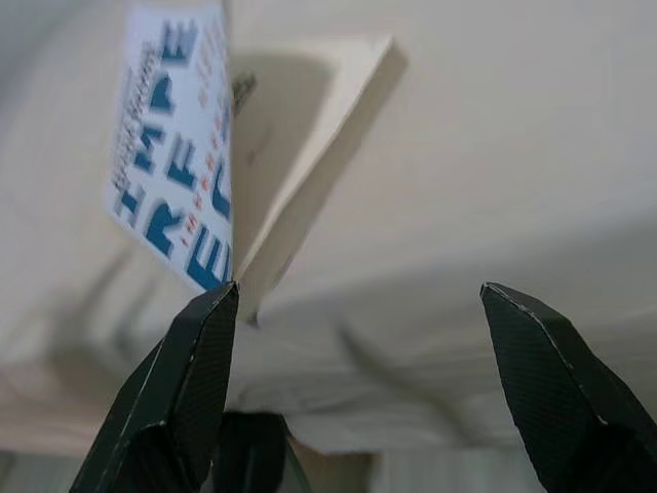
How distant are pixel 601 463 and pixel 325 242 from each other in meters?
0.119

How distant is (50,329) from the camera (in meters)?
0.302

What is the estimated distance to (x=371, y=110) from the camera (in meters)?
0.185

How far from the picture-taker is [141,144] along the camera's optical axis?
0.277 metres

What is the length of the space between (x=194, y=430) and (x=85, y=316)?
25.2 cm

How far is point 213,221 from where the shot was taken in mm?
188

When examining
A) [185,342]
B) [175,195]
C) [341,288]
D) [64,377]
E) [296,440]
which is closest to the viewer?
[185,342]

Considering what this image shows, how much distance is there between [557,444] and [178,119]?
244 millimetres

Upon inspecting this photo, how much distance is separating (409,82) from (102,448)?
17.5cm

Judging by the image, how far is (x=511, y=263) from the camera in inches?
5.33

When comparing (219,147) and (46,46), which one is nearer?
(219,147)

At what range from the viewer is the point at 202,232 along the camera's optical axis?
0.195 metres

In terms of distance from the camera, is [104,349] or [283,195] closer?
[283,195]

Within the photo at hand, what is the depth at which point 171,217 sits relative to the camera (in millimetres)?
226

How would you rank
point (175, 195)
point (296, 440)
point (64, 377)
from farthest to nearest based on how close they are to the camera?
point (296, 440) → point (64, 377) → point (175, 195)

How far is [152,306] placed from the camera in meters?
0.236

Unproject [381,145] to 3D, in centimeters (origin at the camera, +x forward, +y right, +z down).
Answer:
(17.7, 2.1, -4.2)

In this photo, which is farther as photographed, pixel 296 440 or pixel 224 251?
pixel 296 440

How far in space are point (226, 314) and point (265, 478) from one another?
0.985 ft

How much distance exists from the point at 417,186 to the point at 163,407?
0.394ft

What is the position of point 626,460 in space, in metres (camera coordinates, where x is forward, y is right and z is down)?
(0.064, 0.046, 0.033)

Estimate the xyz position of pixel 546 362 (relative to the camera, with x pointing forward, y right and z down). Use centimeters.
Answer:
(8.1, 4.2, 2.3)

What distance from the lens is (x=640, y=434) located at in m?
0.063
